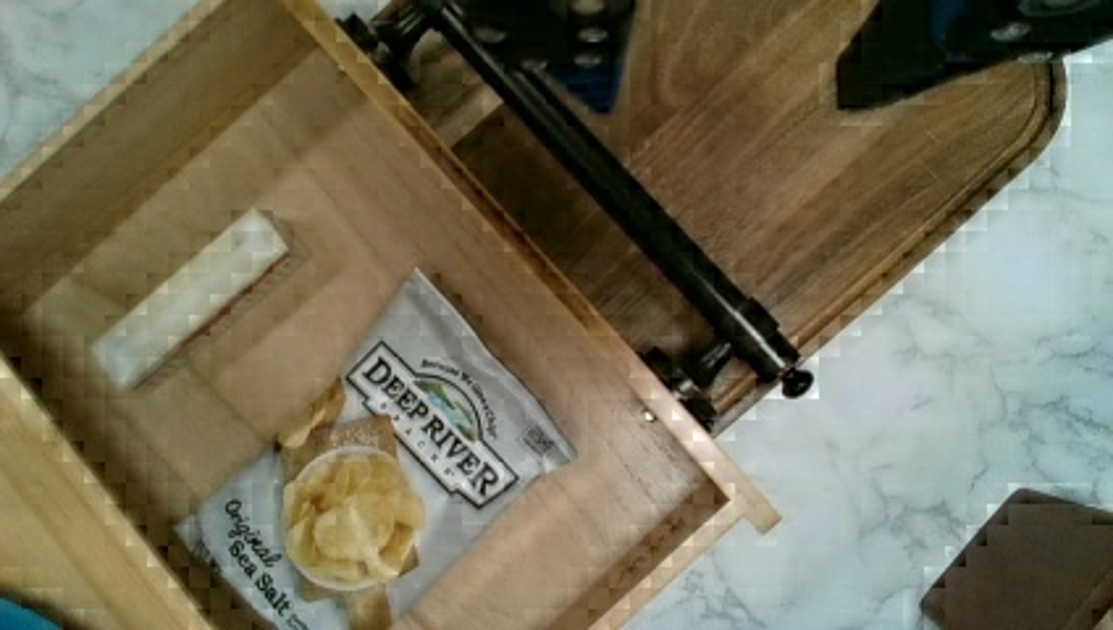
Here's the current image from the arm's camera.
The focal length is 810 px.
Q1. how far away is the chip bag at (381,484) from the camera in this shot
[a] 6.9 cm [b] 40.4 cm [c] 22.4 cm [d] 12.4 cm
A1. [b]

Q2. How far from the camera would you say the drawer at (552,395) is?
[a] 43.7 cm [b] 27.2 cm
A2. [a]

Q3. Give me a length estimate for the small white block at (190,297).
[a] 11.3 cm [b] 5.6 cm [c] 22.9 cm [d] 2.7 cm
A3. [a]

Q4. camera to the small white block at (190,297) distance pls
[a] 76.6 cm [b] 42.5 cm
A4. [b]

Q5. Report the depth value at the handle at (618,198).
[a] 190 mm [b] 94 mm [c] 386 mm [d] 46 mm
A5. [c]

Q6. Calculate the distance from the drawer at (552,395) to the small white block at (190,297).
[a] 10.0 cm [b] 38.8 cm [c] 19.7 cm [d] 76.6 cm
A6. [c]

